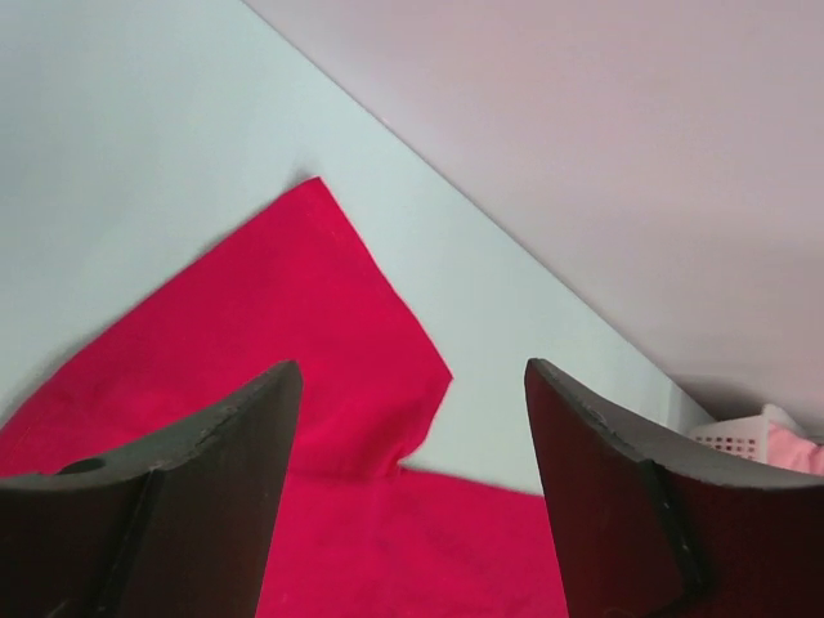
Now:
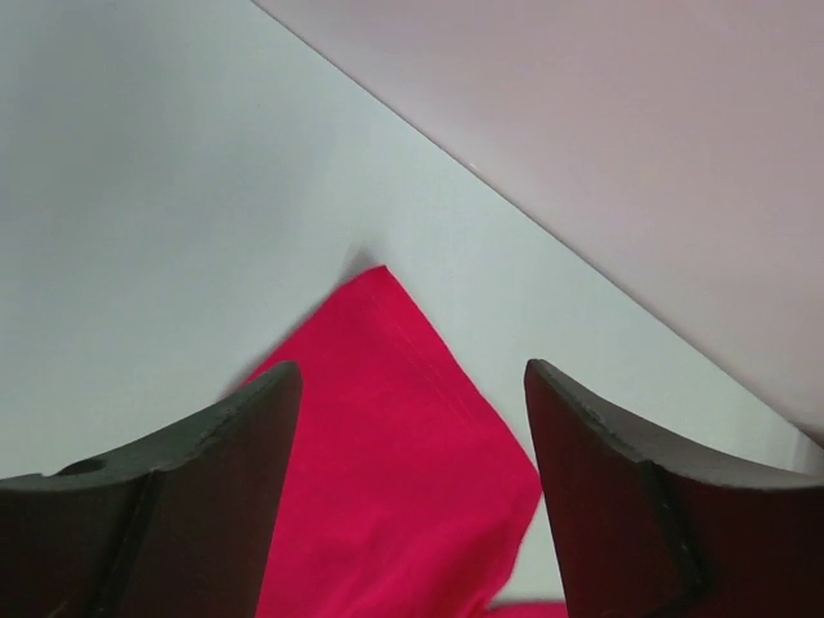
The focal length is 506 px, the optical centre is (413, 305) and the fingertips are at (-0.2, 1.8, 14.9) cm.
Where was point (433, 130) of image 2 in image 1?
[351, 85]
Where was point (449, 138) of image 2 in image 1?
[364, 92]
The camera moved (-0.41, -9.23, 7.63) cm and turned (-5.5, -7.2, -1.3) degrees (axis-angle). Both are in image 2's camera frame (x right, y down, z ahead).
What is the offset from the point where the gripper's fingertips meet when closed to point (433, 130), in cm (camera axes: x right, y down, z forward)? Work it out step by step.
In image 1: (351, 85)
Lens distortion: small
Without the rotation = (351, 85) rotated by (5.5, 7.2, 1.3) degrees = (419, 26)
Disparity in y = 26 - 130 = -104 px
Pixels from centre = 26 - 305 = -279 px
Depth = (focal length * move down - pixels from centre * move ahead) / disparity = (506 * (-9.23) - (-279) * 7.63) / (-104) = (-4670.38 - (-2128.77)) / (-104) = -2541.61 / (-104) = 24.4 cm
Right of the camera = (x - centre x) * depth / focal length = (433 - 413) * 24.4 / 506 = 1.0 cm
Down from the camera = (y - centre y) * depth / focal length = (130 - 305) * 24.4 / 506 = -8.4 cm
Offset = (right, down, depth) - fingertips = (1.0, -8.4, 24.4) - (-0.2, 1.8, 14.9) = (1.2, -10.2, 9.5) cm
Between the fingers? no
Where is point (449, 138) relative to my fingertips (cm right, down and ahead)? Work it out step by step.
In image 1: (364, 92)
Lens distortion: small
Without the rotation = (364, 92) rotated by (5.5, 7.2, 1.3) degrees = (433, 33)
Disparity in y = 33 - 138 = -105 px
Pixels from centre = 33 - 305 = -272 px
Depth = (focal length * move down - pixels from centre * move ahead) / disparity = (506 * (-9.23) - (-272) * 7.63) / (-105) = (-4670.38 - (-2075.36)) / (-105) = -2595.02 / (-105) = 24.7 cm
Right of the camera = (x - centre x) * depth / focal length = (449 - 413) * 24.7 / 506 = 1.8 cm
Down from the camera = (y - centre y) * depth / focal length = (138 - 305) * 24.7 / 506 = -8.2 cm
Offset = (right, down, depth) - fingertips = (1.8, -8.2, 24.7) - (-0.2, 1.8, 14.9) = (2.0, -10.0, 9.8) cm
Between the fingers? no
